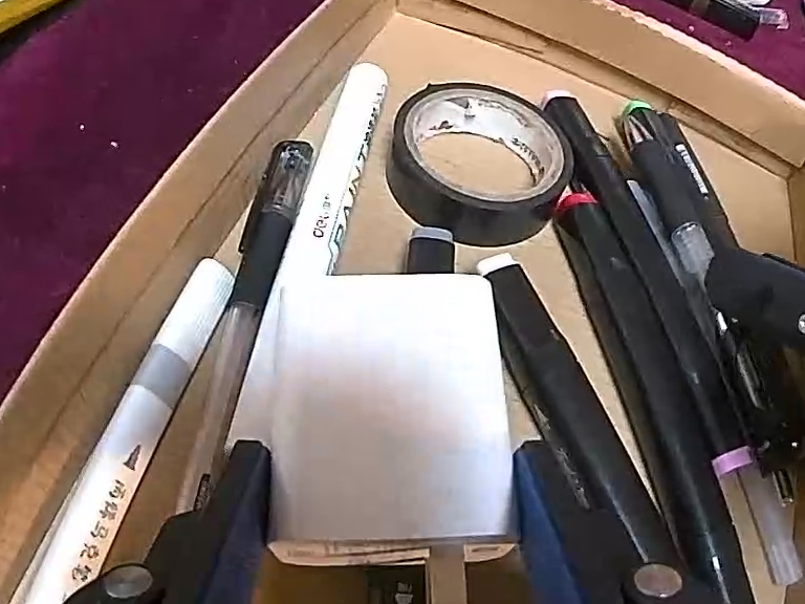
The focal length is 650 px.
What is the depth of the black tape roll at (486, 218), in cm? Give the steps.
Actual span ≈ 5.5 cm
Edges: (395, 127), (556, 199)
Span in the image = √((556 - 395)² + (199 - 127)²) = 176 px
Distance from the camera = focal length · actual span / span in the image = 650 · 5.5 / 176 = 20.3 cm
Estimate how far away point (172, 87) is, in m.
0.224
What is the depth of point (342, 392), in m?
0.122
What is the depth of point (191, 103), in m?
0.221
